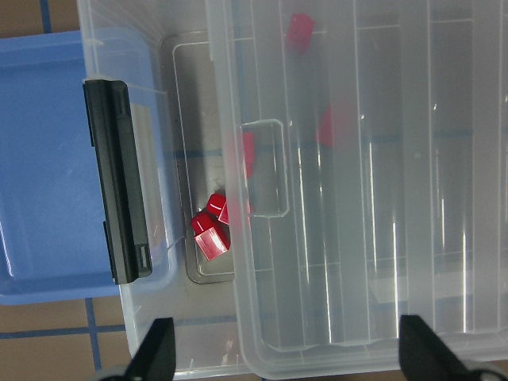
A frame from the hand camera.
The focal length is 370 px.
Query: Looking at the image, is the red block located at x=210, y=237 situated on the gripper's left or right?
Result: left
Query: How far off is the red block located at x=210, y=237 from whoever took this picture? Use cm.
Result: 46.9
